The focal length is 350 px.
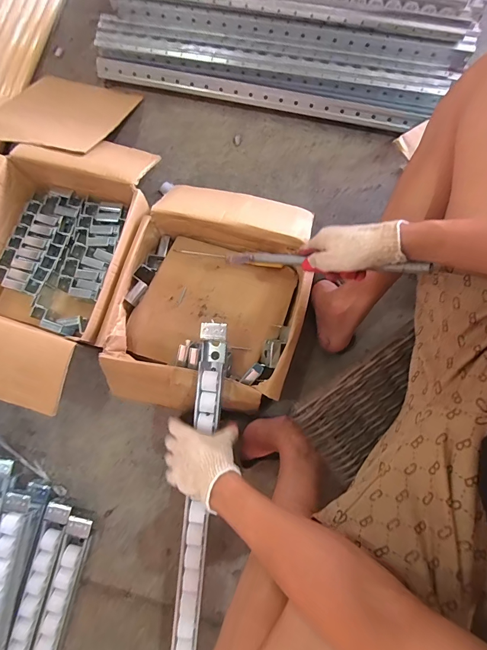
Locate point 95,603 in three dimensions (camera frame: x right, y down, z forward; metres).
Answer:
(-0.274, 0.517, 0.642)

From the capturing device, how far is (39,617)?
61.4 cm

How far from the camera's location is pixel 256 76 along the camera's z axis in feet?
2.645

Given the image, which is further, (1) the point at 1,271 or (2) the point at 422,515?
(1) the point at 1,271

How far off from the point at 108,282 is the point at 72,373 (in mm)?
235

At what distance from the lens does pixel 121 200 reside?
2.510 feet

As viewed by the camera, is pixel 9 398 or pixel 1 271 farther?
pixel 1 271

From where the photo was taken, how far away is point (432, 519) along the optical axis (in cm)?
37.0

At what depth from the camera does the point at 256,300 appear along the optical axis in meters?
0.693

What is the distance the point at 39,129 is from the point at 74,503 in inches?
32.09

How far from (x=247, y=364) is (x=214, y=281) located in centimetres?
18.3

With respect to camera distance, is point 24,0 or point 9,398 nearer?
point 9,398

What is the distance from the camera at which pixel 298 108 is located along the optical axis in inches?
32.18

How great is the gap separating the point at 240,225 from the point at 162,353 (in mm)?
292

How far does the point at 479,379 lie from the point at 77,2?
138.1cm

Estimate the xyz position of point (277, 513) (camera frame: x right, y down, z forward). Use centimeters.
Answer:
(3.9, 21.5, 39.3)

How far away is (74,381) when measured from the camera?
0.735m

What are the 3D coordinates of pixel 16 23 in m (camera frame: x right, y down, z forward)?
(-0.769, -1.019, 1.169)

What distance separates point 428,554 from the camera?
1.168ft

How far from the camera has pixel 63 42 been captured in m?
0.982

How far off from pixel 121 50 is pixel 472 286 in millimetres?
942

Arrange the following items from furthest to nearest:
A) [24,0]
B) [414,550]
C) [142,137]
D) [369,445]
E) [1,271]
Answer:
[24,0] → [142,137] → [1,271] → [369,445] → [414,550]

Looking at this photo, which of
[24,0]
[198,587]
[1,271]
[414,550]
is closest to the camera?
[414,550]
